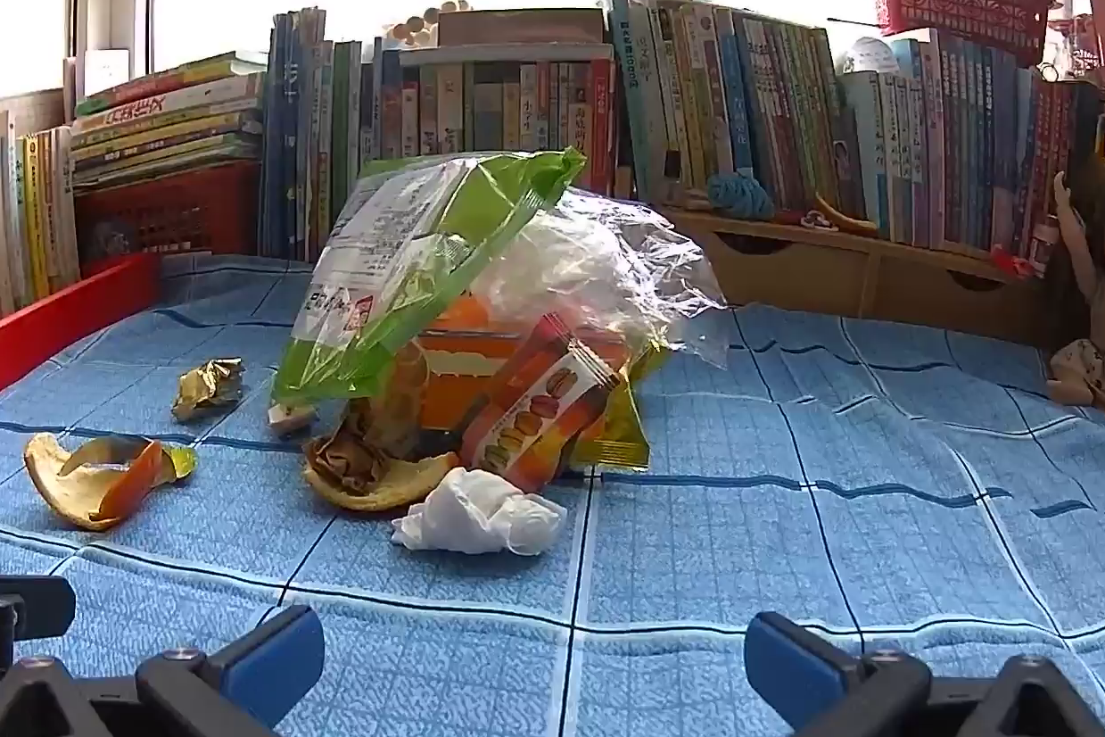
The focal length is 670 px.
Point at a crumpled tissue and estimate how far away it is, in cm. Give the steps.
Location: (477, 514)
Edge pixels: (476, 554), (482, 470)
Size in pixels = √((482 − 476)² + (554 − 470)²) = 84 px
Physical size ≈ 3.4 cm
Depth = focal length × physical size ÷ size in pixels = 670 × 3.4 ÷ 84 = 27.1 cm
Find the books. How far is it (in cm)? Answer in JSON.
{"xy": [689, 108], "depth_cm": 58.1}
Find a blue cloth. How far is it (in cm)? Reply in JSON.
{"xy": [815, 509], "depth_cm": 29.9}
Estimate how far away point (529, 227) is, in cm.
30.6
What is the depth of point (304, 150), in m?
0.575
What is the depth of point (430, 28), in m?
0.566
